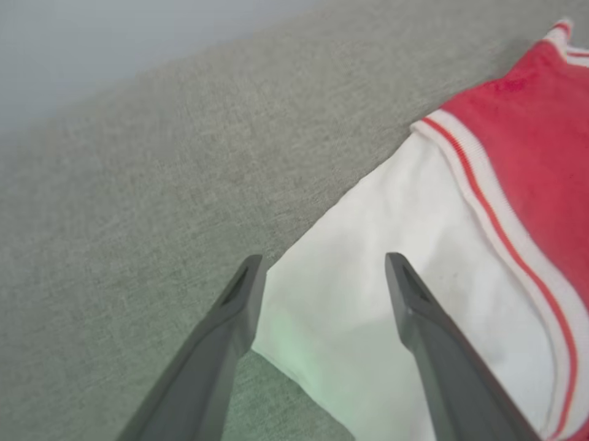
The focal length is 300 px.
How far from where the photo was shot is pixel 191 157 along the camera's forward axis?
160mm

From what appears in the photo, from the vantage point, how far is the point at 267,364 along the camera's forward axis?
133 mm

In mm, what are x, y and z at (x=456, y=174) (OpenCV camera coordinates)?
(80, -23, 140)

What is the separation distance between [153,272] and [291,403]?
86mm

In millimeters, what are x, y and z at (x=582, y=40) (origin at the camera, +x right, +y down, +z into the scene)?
(178, -113, 156)

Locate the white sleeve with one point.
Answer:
(368, 275)

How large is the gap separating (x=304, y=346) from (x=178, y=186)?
0.10 metres

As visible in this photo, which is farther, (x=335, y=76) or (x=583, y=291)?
(x=335, y=76)

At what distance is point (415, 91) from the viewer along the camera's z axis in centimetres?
15.6

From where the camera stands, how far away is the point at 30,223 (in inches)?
6.36

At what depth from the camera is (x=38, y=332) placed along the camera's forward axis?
14.8 centimetres

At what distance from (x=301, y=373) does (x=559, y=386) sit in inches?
4.25

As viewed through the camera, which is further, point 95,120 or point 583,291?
point 95,120

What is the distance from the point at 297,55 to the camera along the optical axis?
0.17 metres

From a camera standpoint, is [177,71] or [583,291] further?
[177,71]

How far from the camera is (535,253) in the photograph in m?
0.12

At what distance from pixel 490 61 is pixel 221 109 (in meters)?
0.15

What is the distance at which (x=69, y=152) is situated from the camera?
16.9cm
